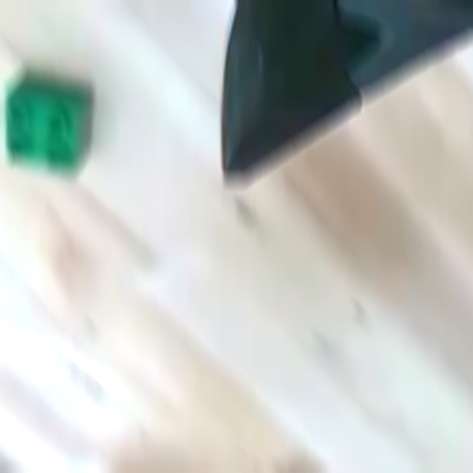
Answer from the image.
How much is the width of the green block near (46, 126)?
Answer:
36 mm
